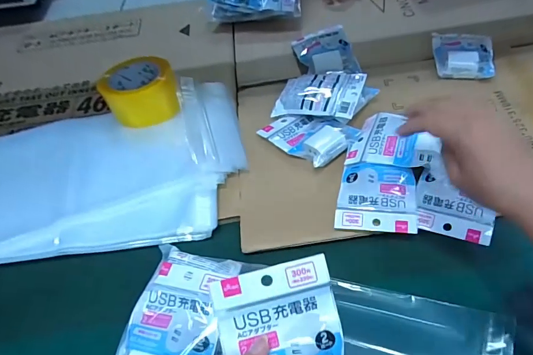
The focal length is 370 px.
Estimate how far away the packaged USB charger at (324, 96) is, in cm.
56.4
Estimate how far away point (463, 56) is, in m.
0.598
